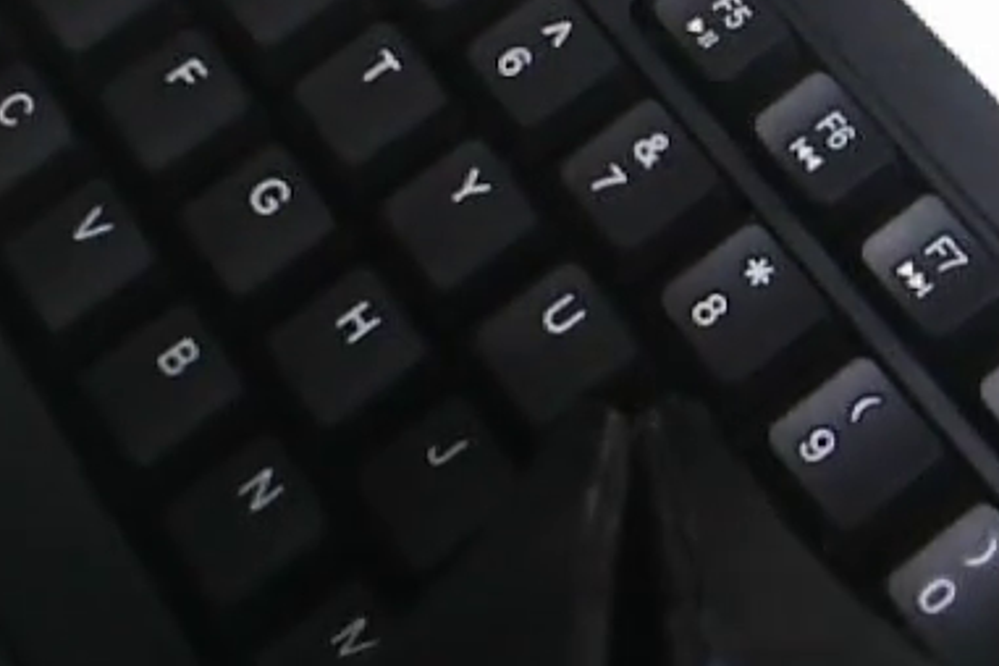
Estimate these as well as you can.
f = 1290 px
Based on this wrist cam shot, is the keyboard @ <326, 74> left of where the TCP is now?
yes
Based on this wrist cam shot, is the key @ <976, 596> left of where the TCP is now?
no
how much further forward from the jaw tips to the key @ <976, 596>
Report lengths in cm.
0.7 centimeters
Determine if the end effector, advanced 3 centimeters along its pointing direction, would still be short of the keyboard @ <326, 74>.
yes
